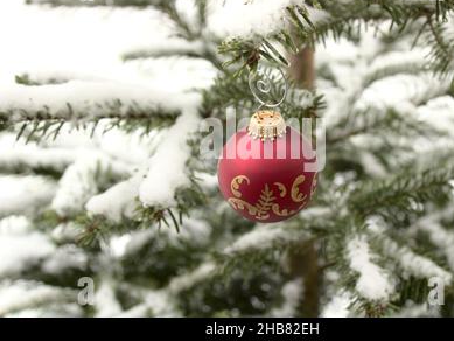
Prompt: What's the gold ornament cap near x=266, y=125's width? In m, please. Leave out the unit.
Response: 0.026

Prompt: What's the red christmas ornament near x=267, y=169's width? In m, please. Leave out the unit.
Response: 0.066

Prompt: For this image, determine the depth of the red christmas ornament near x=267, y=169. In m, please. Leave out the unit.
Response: 0.596

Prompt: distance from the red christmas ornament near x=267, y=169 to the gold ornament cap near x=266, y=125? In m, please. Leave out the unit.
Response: 0.031

